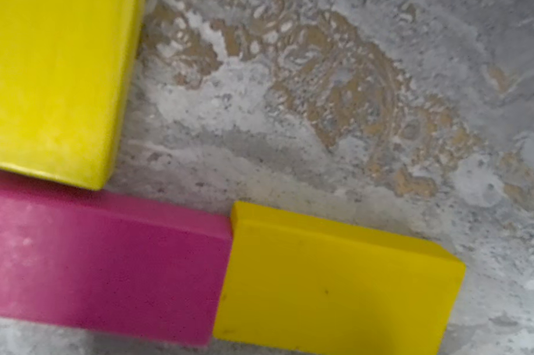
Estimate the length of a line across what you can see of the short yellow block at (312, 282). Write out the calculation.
Physical size ≈ 6.1 cm
Opposite edges: (227, 270), (454, 304)
Size in the image = sqrt((454 - 227)^2 + (304 - 270)^2) = 230 px
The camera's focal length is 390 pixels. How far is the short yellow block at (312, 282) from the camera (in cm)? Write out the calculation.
Distance from the camera = focal length * physical size / size in the image = 390 * 6.1 / 230 = 10.3 cm
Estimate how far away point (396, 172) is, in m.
0.111
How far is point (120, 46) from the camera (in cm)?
8.2
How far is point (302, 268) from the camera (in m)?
0.097
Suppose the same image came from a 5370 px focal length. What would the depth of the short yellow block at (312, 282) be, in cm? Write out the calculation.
Distance from the camera = focal length * physical size / size in the image = 5370 * 6.1 / 230 = 142.4 cm
